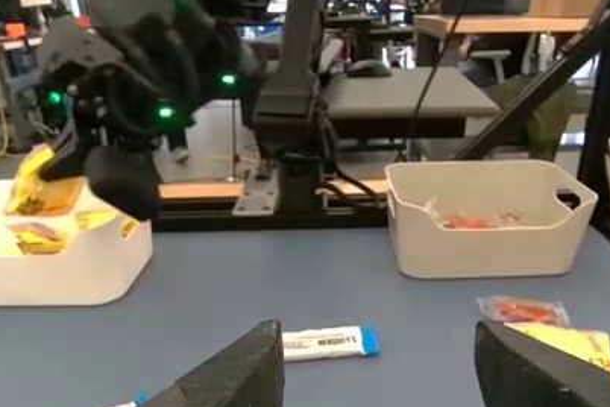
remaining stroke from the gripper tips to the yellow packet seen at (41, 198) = 34 cm.
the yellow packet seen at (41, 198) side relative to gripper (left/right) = Left.
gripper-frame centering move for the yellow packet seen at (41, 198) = 28 cm left, 4 cm down.
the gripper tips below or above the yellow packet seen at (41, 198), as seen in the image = Below.
